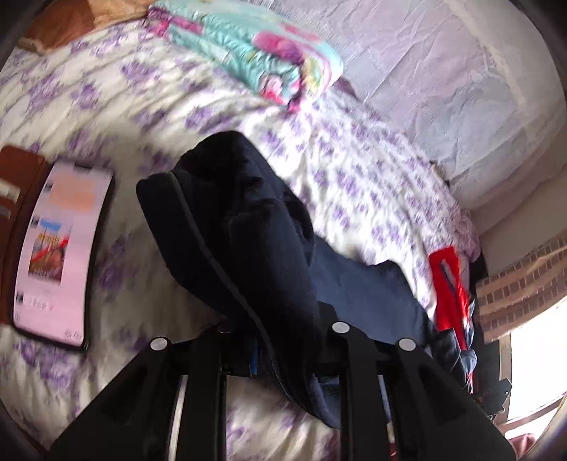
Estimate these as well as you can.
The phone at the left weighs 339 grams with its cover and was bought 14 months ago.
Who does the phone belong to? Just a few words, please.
Can't tell from the photo

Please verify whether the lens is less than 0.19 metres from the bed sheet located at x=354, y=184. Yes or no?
no

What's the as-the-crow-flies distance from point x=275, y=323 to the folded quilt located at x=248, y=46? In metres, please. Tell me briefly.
Roughly 0.42 metres in a straight line.

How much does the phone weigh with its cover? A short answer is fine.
339 grams

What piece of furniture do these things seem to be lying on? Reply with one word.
Bed

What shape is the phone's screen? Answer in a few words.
A rectangle with rounded corners

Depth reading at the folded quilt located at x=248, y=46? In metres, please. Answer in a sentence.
I'd estimate 0.28 metres.

